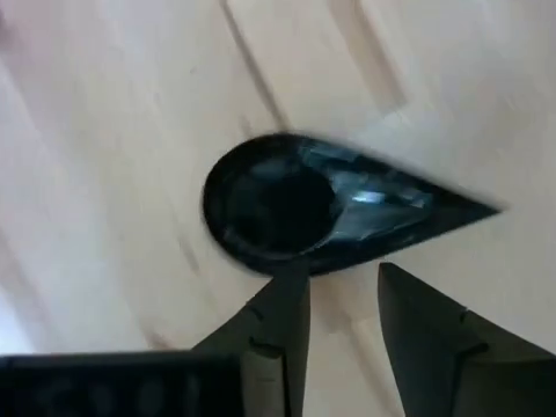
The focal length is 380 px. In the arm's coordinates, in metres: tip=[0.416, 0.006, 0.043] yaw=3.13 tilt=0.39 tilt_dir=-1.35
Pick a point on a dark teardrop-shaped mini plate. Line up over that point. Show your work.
Dark teardrop-shaped mini plate: pixel (322, 209)
Going straight down, the gripper lands at: (349, 266)
Error right in the picture ≈ -0.009 m
Error up in the picture ≈ 0.021 m
Picture right, in the arm's axes = (cos(yaw), sin(yaw)) = (cos(3.13), sin(3.13)) = (-1.000, 0.012)
Picture up, in the arm's axes = (-sin(yaw), cos(yaw)) = (-0.012, -1.000)
Move = error right × picture right + error up × picture up = -0.009 × (-1.000, 0.012) + 0.021 × (-0.012, -1.000) = (0.009, -0.021) m
Target = tip + move = (0.416, 0.006) + (0.009, -0.021) = (0.425, -0.015) m
Distance to move = √(0.009² + (-0.021)²) = 0.023 m
Lined up before moving (within 0.02 m)? 0.023 ≥ 0.02, so no
